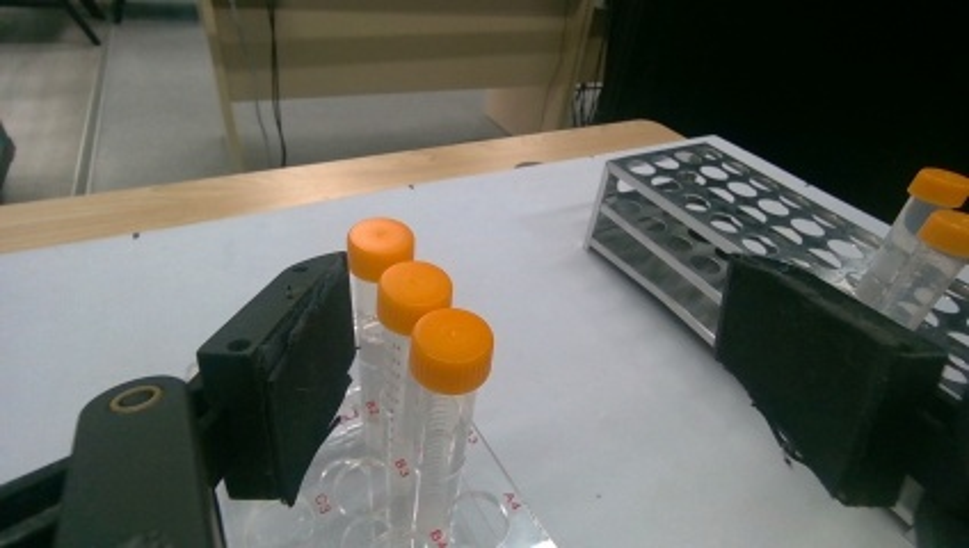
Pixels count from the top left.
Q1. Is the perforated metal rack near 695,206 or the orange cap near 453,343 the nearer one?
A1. orange cap

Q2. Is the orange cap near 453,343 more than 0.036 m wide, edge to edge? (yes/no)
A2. no

